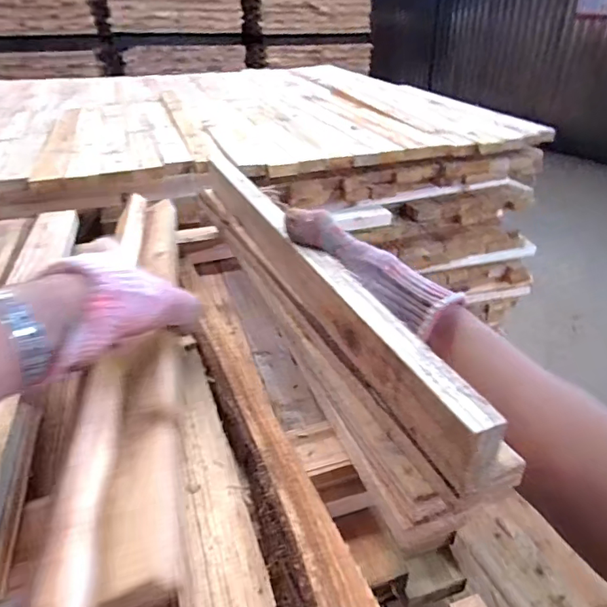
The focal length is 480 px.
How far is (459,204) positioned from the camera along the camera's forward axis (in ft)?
2.68

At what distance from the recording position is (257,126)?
87.7 centimetres

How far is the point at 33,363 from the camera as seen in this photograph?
256 mm

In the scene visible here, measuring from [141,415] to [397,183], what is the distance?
22.90 inches

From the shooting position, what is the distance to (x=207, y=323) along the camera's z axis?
1.468 ft

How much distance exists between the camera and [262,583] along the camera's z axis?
22.3 centimetres

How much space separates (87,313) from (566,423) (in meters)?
0.29

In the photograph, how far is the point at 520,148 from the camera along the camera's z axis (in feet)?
2.68

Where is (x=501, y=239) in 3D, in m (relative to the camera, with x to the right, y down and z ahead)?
(0.373, -0.119, 0.908)

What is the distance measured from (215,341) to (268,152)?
1.336 ft

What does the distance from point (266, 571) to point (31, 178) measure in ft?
2.00

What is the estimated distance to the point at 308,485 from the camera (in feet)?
0.86

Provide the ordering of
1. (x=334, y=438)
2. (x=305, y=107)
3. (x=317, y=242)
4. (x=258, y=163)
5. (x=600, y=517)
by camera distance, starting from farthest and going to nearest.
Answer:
(x=305, y=107) → (x=258, y=163) → (x=317, y=242) → (x=334, y=438) → (x=600, y=517)

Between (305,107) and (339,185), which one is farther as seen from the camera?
(305,107)

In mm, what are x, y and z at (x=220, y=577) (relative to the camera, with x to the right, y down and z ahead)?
(-39, 131, 227)

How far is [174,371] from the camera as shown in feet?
1.06

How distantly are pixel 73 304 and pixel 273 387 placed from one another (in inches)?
7.97

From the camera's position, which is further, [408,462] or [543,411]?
[543,411]

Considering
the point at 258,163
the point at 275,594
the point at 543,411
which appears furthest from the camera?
the point at 258,163

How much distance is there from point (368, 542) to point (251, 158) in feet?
1.82

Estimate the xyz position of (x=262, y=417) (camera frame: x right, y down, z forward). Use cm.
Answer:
(-2.7, 7.6, 32.0)

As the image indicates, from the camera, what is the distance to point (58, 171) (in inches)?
26.11

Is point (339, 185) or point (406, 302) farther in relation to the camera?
point (339, 185)
